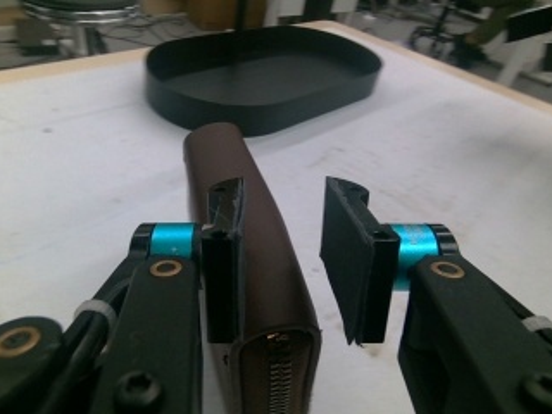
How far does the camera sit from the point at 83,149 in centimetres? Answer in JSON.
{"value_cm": 26.8}

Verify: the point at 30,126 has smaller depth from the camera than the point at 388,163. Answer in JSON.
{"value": true}

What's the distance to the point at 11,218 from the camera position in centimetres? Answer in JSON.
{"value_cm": 20.7}

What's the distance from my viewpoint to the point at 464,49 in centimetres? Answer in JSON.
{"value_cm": 284.8}

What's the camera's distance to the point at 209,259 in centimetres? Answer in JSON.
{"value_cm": 7.8}

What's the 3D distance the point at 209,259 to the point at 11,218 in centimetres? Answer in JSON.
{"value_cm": 19.1}

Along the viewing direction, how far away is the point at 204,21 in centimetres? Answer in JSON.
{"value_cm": 241.3}

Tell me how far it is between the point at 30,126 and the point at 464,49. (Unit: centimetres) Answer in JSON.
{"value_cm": 321.6}

